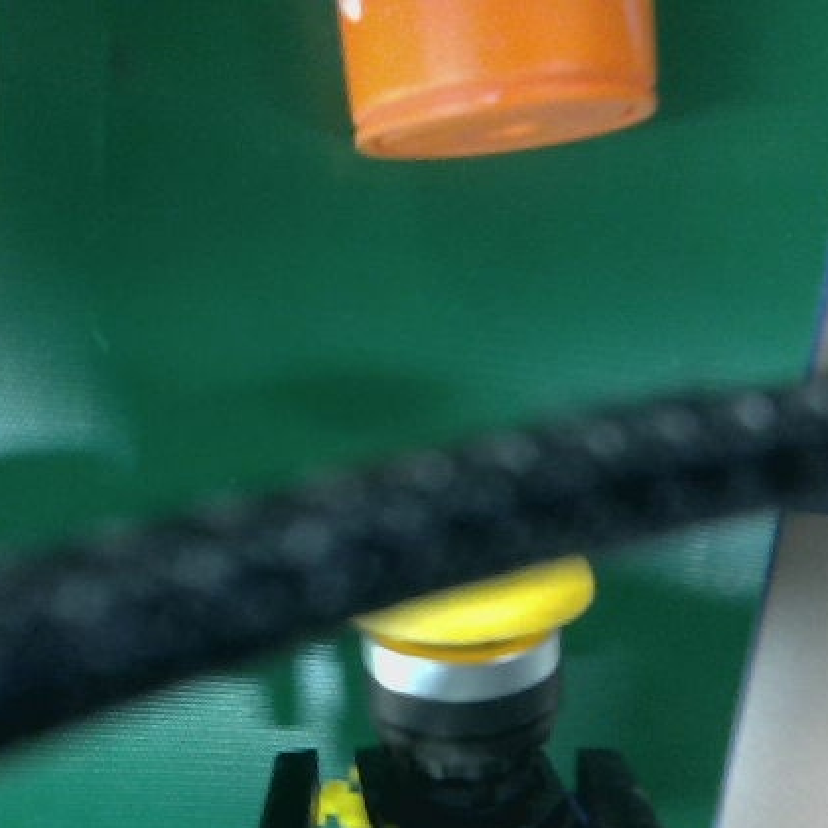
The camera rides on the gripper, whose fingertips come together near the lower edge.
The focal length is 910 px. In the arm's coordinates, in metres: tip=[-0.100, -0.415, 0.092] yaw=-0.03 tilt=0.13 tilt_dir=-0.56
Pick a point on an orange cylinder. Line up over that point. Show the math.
Orange cylinder: at (450, 77)
Going straight down, the gripper lands at: (445, 804)
Error right in the picture ≈ -0.001 m
Error up in the picture ≈ 0.118 m
Picture right, in the arm's axes = (cos(yaw), sin(yaw)) = (cos(-0.03), sin(-0.03)) = (1.000, -0.030)
Picture up, in the arm's axes = (-sin(yaw), cos(yaw)) = (0.030, 1.000)
Move = error right × picture right + error up × picture up = -0.001 × (1.000, -0.030) + 0.118 × (0.030, 1.000) = (0.003, 0.118) m
Target = tip + move = (-0.100, -0.415) + (0.003, 0.118) = (-0.097, -0.297) m
Length of the move = √(0.003² + 0.118²) = 0.118 m
Already lined up (within 0.02 m)? 0.118 ≥ 0.02, so no
